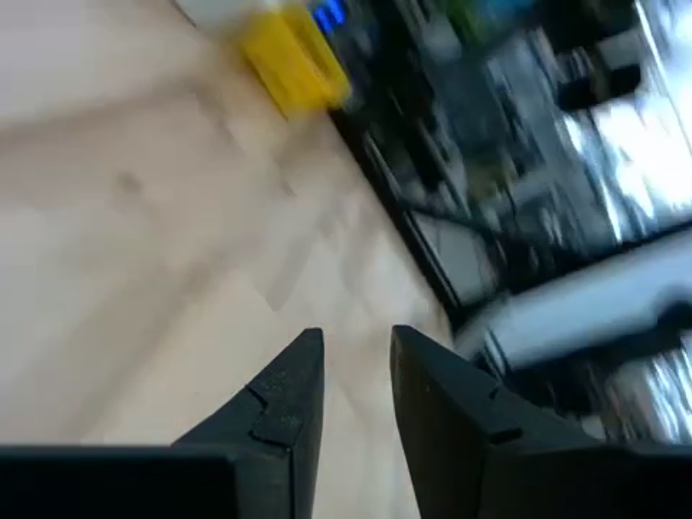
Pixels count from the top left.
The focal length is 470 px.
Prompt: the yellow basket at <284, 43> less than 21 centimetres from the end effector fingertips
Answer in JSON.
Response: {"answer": false}

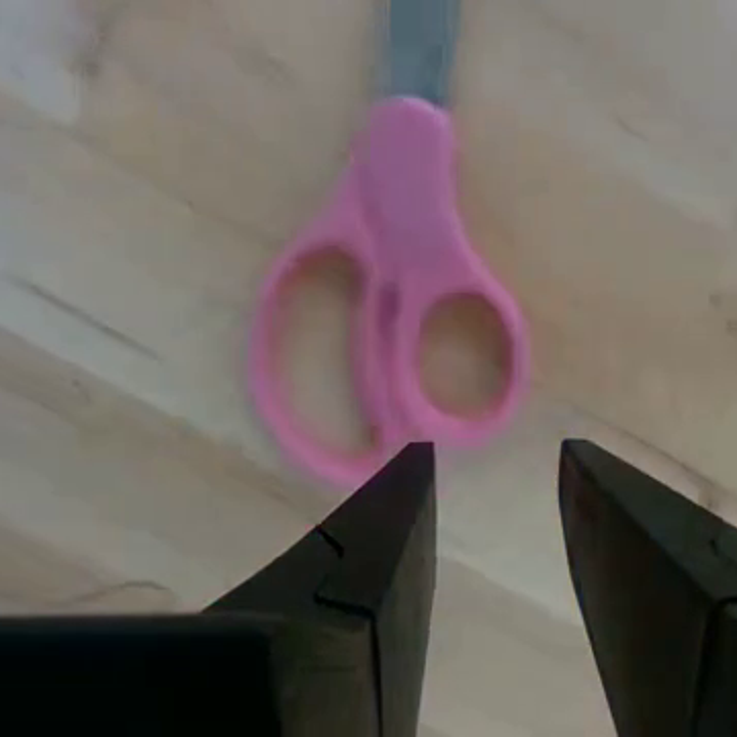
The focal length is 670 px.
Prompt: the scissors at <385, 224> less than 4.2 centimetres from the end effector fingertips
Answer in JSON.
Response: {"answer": false}

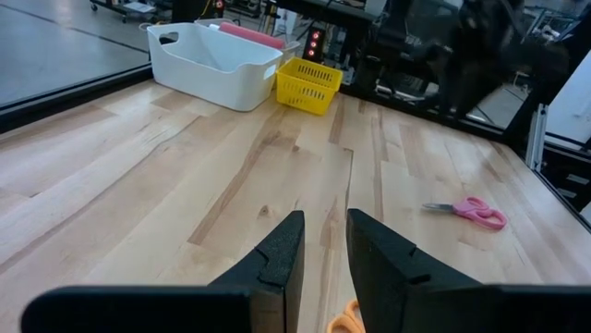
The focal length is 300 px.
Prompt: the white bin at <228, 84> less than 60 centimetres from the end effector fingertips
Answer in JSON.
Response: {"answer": true}

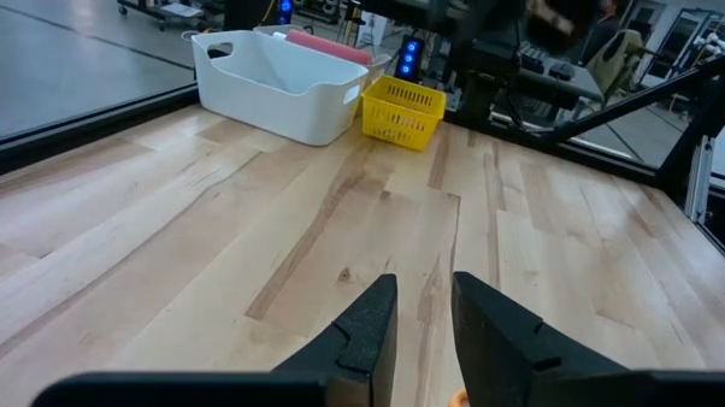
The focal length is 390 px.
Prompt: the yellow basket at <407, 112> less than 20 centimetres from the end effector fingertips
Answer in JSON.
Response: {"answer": false}

